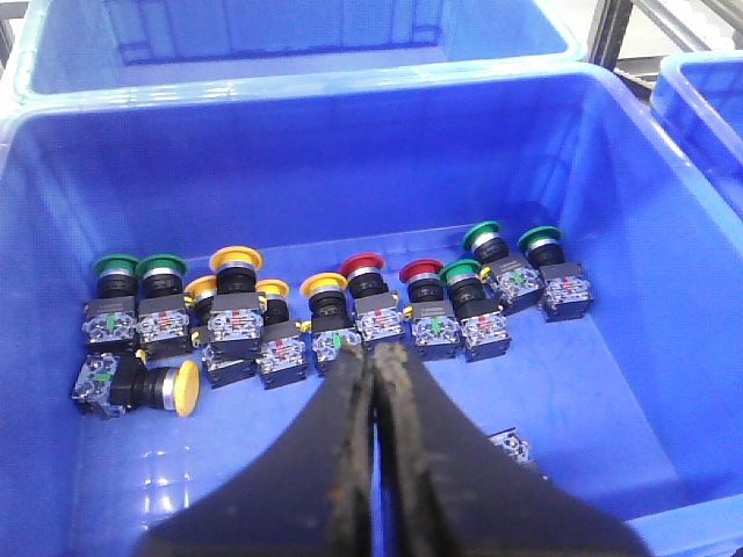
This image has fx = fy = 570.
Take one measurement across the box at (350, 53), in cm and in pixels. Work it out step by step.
Physical span: about 42.4 cm
Edges: (16, 53), (584, 53)
Span in pixels = 584 - 16 = 568 px
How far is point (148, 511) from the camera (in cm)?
36.4
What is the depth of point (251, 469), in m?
0.07
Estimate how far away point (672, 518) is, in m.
0.24
